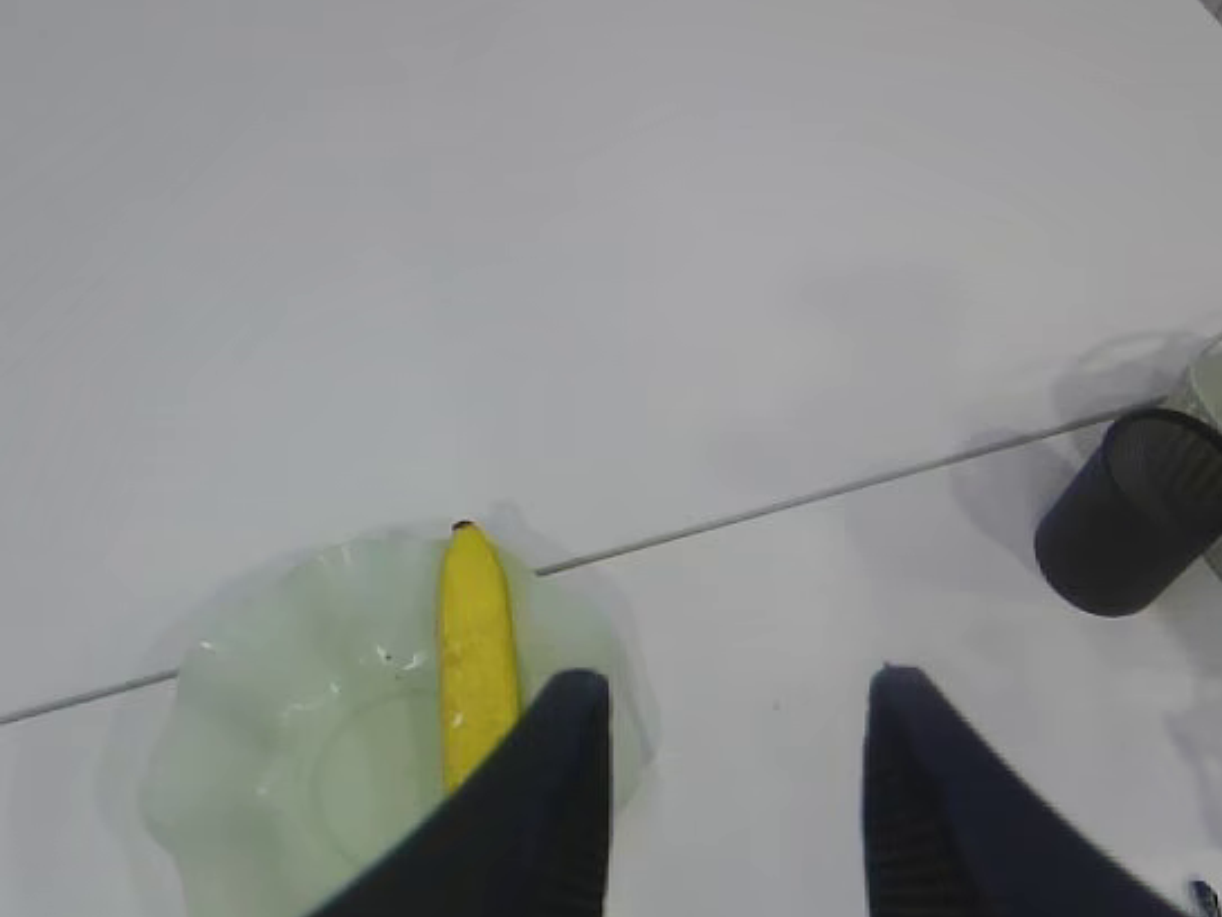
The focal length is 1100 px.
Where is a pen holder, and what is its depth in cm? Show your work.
Pixel: (1135, 545)
Endpoints: (1057, 592), (1219, 430)
Size in the image = √((1219 - 1057)² + (592 - 430)²) = 229 px
Real size ≈ 13.0 cm
Depth = focal length × real size / size in the image = 1100 × 13.0 / 229 = 62.4 cm
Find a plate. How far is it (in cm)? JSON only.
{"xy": [272, 790], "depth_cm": 53.3}
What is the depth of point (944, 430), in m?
0.725
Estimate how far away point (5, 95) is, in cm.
77.6
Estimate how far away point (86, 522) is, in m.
0.608
